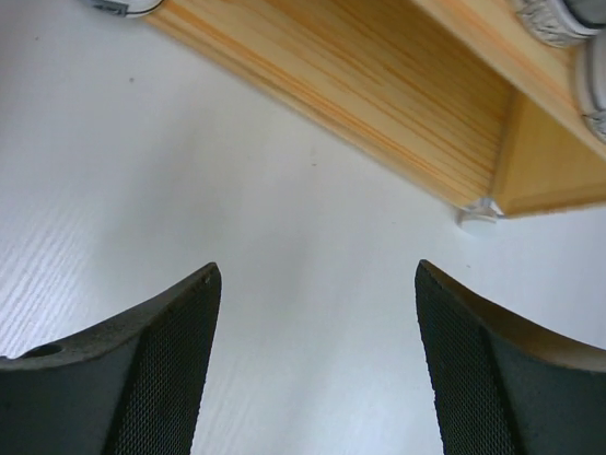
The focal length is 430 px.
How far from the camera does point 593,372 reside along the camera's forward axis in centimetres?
5.2

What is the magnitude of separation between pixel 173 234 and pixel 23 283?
89mm

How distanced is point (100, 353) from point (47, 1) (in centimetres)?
28.2

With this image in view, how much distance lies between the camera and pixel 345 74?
337mm

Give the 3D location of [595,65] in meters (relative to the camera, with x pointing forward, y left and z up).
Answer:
(0.228, -0.163, 0.090)

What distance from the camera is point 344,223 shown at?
0.346 m

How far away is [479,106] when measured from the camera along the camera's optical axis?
39.6 centimetres

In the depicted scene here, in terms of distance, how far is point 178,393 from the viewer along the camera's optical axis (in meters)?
0.108

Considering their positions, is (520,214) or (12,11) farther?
(520,214)

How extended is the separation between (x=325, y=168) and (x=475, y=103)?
0.169m

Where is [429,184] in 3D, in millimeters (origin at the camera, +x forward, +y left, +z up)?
(363, -108, 37)

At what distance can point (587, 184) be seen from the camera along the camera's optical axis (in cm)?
30.1

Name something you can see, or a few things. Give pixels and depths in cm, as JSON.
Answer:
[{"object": "white corner connector", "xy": [477, 213], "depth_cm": 37.7}]

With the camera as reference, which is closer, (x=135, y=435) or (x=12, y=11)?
(x=135, y=435)

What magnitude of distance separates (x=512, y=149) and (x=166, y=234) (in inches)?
12.19

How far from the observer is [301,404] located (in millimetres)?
323

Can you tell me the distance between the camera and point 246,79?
0.993ft

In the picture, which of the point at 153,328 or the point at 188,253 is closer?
the point at 153,328
